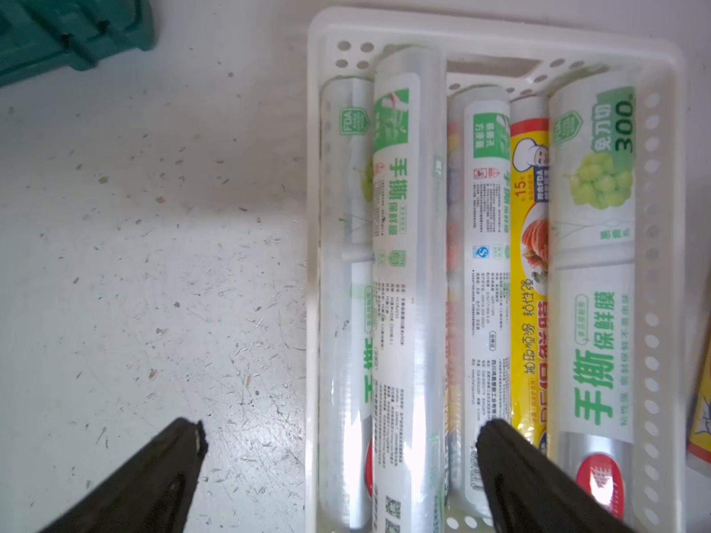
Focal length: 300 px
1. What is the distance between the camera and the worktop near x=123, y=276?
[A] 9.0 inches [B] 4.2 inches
A
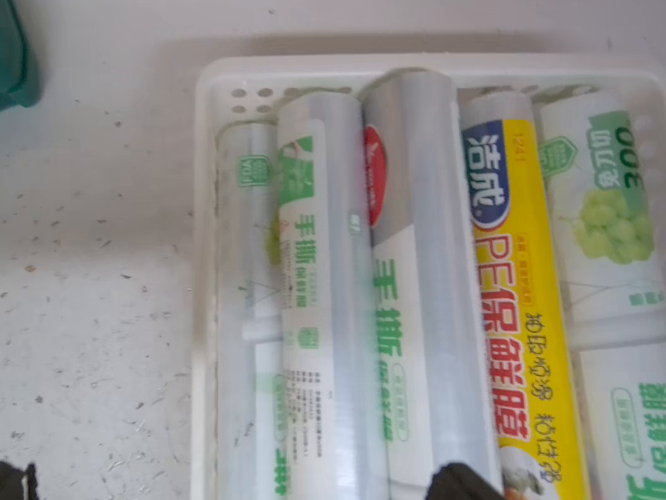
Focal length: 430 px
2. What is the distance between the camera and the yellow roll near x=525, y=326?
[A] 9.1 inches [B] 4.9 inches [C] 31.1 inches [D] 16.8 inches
A
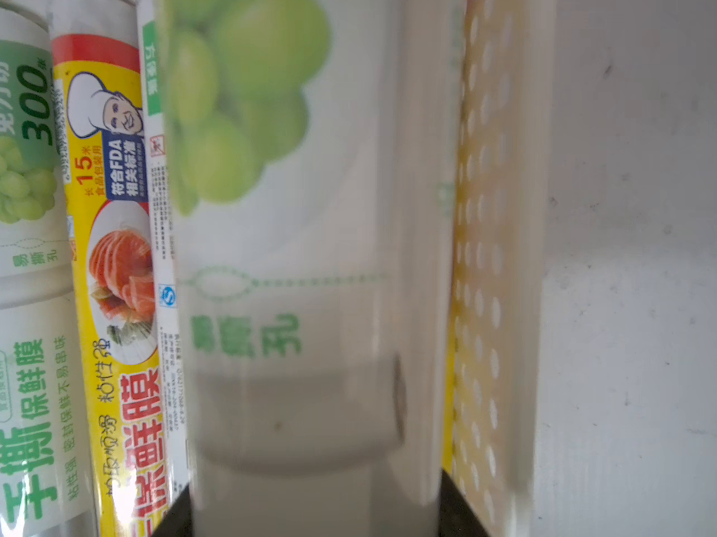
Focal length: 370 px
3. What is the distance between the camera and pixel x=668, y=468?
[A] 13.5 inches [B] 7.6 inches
B
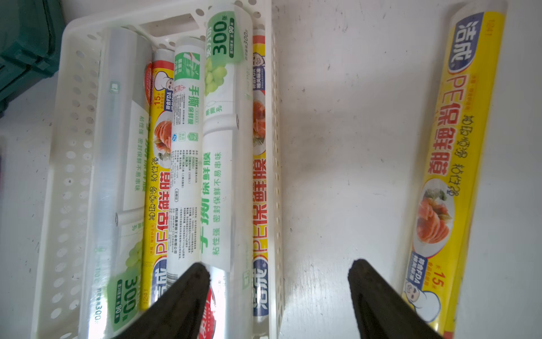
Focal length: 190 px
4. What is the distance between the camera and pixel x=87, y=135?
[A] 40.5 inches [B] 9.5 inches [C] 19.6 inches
B
